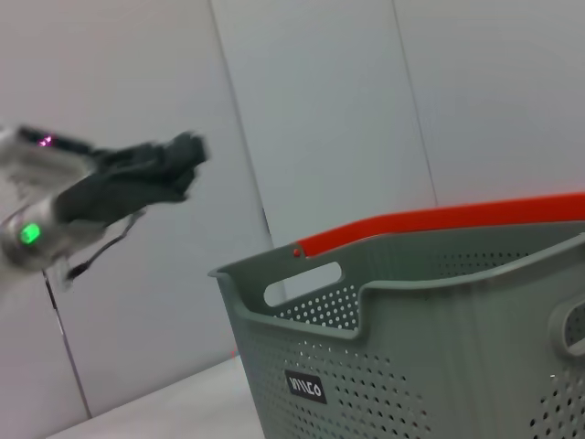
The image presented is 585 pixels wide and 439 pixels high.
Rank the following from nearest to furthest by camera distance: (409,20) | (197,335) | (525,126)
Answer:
1. (525,126)
2. (409,20)
3. (197,335)

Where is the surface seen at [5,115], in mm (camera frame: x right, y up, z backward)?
(-429, 155, -821)

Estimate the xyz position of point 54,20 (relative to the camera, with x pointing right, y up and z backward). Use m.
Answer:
(-0.370, 0.304, -0.848)

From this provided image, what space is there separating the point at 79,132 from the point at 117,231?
0.164 m

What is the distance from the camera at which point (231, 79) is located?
95.8 cm

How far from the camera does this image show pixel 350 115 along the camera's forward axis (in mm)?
737

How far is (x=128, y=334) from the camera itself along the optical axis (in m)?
0.888

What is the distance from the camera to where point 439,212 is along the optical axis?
2.047 ft

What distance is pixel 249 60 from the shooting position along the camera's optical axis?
2.949 ft

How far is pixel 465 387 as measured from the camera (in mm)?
311

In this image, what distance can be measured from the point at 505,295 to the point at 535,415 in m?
0.076

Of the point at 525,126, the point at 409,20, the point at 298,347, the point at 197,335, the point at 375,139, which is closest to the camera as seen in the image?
the point at 298,347

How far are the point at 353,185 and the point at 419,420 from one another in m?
0.453

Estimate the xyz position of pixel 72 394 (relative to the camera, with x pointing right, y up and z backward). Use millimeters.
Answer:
(-345, -265, -854)

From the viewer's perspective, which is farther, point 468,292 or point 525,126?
point 525,126

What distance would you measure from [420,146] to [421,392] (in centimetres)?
37.3

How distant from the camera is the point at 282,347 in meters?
0.467

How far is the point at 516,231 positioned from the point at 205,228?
54.6 centimetres

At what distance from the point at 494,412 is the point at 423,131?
0.392 m

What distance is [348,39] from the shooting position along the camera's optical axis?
706mm

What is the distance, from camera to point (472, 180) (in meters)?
0.596

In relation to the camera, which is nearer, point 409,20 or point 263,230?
point 409,20

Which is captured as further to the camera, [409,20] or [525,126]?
[409,20]
